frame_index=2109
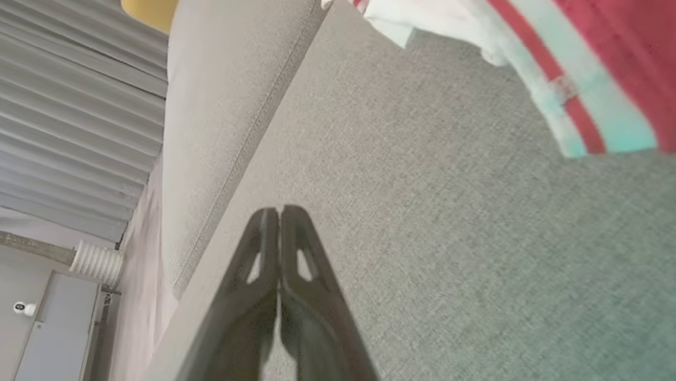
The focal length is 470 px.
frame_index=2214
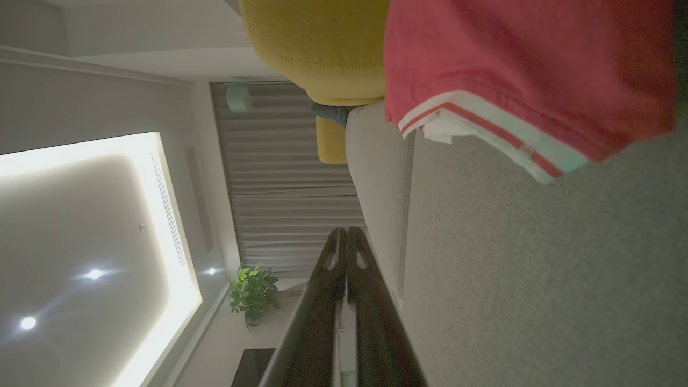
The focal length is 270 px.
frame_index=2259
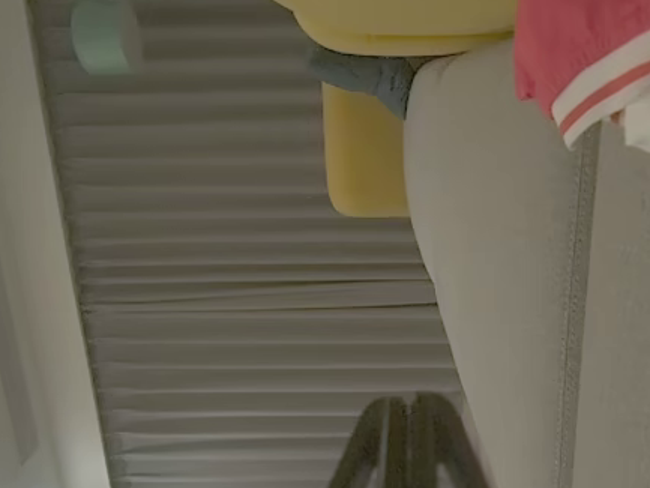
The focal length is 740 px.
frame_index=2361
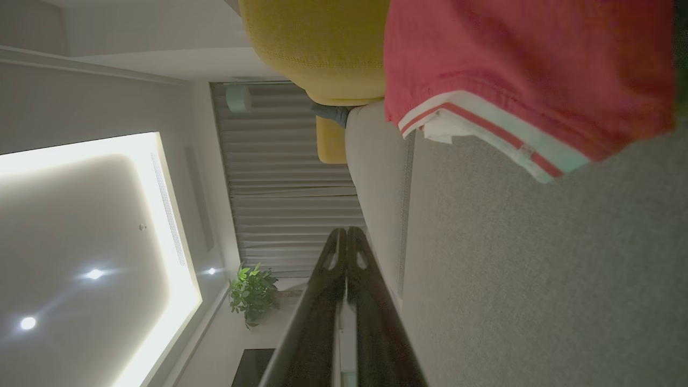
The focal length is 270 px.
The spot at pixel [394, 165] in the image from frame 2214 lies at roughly 25in from the camera.
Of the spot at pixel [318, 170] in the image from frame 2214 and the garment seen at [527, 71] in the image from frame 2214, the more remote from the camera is the spot at pixel [318, 170] in the image from frame 2214.
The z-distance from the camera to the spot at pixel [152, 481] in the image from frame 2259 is 168in.
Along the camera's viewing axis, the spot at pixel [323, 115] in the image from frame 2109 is 12in out.
